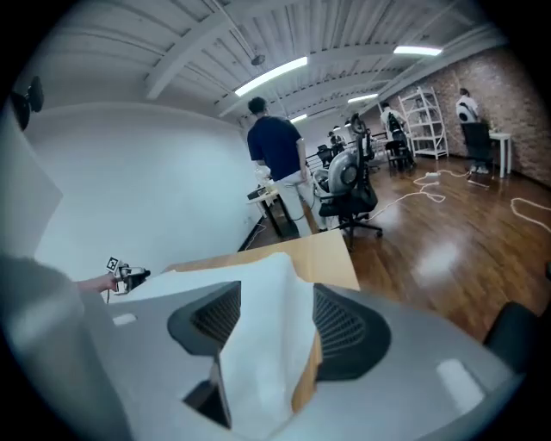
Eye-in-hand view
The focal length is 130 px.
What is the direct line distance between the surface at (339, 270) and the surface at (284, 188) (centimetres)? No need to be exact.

117 cm.

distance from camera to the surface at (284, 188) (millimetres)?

1349 mm.

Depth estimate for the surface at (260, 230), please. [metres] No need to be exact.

2.69 m.

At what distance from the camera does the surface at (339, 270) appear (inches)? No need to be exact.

11 in.

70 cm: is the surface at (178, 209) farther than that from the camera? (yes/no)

Yes.

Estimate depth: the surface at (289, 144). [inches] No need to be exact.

45 in.

